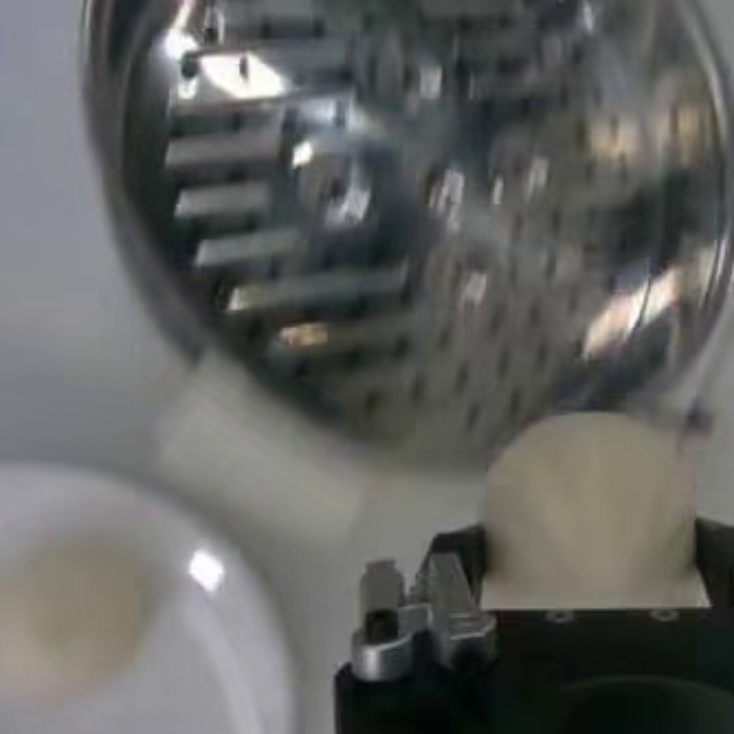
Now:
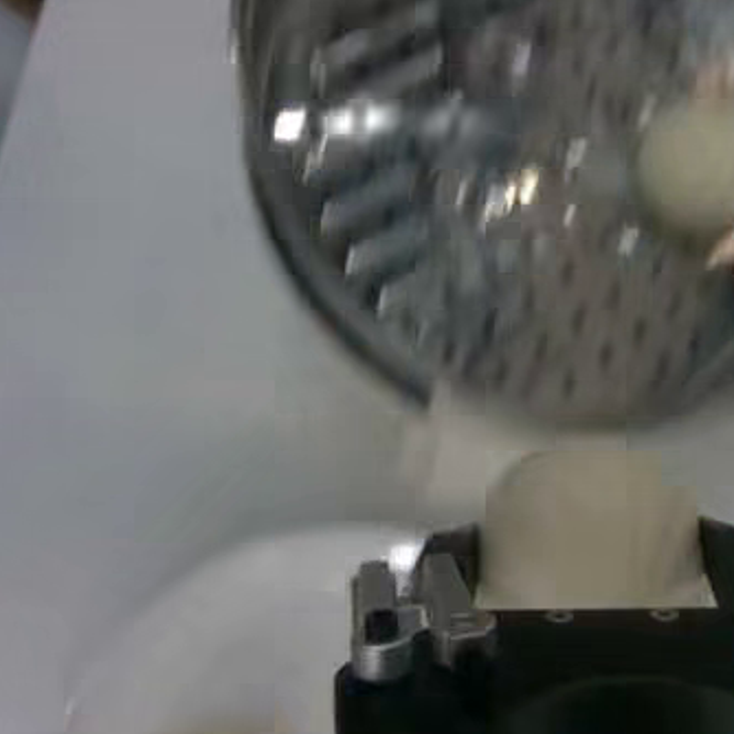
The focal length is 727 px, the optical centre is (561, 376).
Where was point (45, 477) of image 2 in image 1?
out of view
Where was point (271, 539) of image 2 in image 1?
[10, 467]
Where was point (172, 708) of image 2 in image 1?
out of view
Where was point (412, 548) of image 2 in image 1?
[168, 517]
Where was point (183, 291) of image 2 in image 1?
[3, 187]
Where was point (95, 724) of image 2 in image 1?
out of view
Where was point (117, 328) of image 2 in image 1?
out of view
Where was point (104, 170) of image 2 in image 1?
out of view
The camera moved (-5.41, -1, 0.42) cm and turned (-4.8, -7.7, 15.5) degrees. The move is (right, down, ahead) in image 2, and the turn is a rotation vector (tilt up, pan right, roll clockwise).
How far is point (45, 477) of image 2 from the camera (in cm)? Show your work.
In image 1: out of view, so can't triangulate
Depth by eye ~ 40.8 cm
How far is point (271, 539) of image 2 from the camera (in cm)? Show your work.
In image 1: (10, 467)
Lens distortion: too large to triangulate
Depth by eye ~ 42.4 cm
